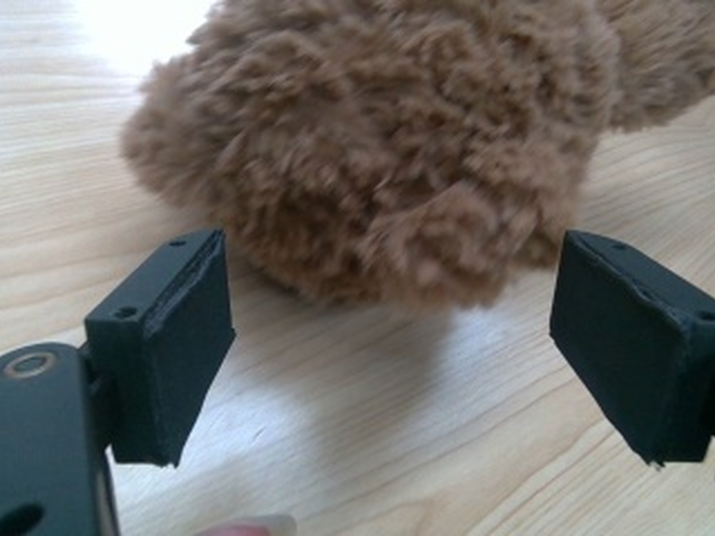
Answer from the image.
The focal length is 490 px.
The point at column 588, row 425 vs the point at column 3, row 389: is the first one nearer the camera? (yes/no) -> no
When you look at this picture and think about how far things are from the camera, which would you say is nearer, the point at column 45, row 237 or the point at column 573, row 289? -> the point at column 573, row 289
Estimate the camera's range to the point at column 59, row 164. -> 19.5 cm
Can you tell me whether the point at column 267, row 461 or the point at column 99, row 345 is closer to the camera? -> the point at column 99, row 345
